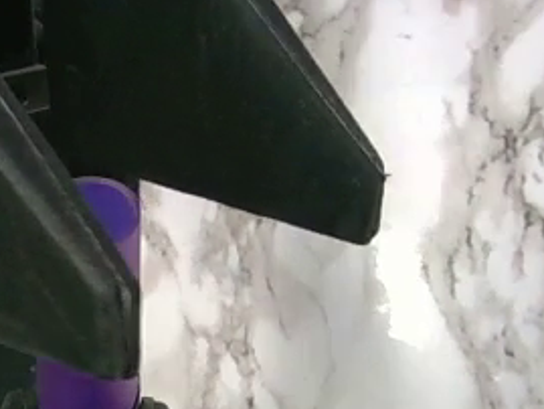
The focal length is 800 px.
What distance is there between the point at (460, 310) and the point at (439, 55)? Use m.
0.119 metres
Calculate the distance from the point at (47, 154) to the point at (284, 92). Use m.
0.049 metres
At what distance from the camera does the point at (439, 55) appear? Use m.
0.379 metres
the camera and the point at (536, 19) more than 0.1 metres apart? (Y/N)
Y
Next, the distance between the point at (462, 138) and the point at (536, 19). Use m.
0.058 metres
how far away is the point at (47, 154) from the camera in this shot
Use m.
0.089 metres
